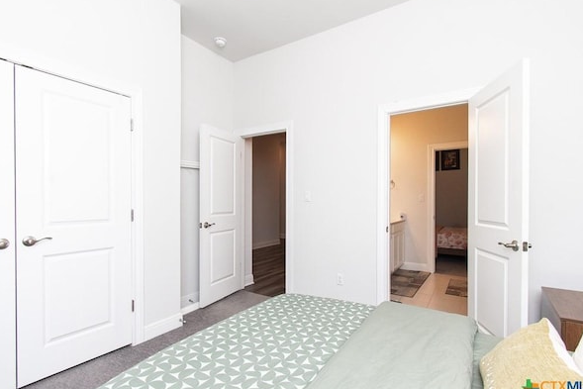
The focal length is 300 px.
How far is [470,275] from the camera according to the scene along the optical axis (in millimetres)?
2421

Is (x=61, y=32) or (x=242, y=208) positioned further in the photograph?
(x=242, y=208)

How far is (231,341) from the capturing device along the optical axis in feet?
4.16

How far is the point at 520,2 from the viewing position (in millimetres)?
2224

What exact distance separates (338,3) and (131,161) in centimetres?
229

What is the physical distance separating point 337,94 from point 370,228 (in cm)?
140

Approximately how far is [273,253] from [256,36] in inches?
163

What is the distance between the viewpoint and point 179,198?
281cm

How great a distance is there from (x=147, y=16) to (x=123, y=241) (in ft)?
6.17

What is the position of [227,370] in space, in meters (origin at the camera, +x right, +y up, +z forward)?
(-0.23, -0.63, 1.06)

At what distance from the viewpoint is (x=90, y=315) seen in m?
2.15

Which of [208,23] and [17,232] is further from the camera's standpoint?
[208,23]

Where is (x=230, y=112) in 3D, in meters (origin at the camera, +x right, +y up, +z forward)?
(-0.79, 1.06, 3.84)

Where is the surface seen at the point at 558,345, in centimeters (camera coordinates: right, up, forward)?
(80, -45, 89)

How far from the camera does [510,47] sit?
2.26 metres

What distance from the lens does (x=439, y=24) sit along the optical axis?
255cm

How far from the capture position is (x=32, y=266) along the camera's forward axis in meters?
1.89

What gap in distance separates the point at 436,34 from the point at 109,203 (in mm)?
3014

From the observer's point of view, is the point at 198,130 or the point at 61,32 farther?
the point at 198,130

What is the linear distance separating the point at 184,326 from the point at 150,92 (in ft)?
6.97

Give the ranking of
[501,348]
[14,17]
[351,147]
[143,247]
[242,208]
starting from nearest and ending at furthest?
[501,348] → [14,17] → [143,247] → [351,147] → [242,208]

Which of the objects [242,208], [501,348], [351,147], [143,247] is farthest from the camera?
[242,208]

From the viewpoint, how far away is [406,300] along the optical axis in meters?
3.36
